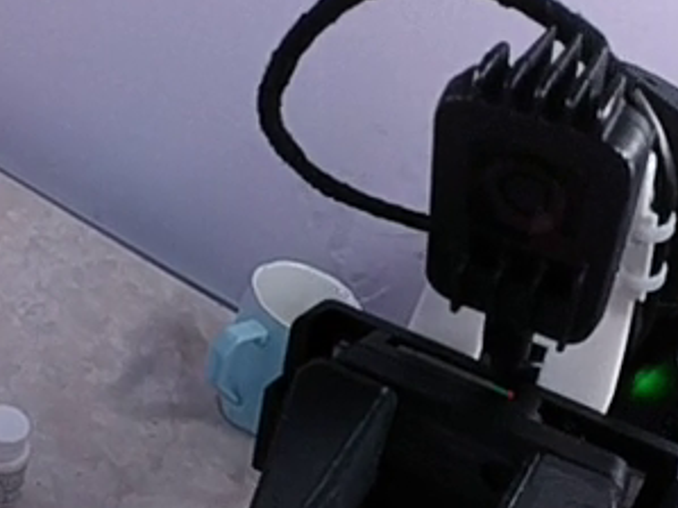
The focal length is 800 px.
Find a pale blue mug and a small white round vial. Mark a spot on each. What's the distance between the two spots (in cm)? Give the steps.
Pale blue mug: at (248, 354), depth ≈ 52.4 cm
Small white round vial: at (1, 441), depth ≈ 41.1 cm
Offset across the image ≈ 13.3 cm
Depth offset = 52.4 - 41.1 = 11.3 cm
Total distance = sqrt(offset across the image^2 + depth offset^2) = sqrt(13.3^2 + 11.3^2) = 17.5 cm
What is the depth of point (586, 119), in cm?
11.7
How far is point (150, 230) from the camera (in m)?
0.792
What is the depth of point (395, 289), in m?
0.730
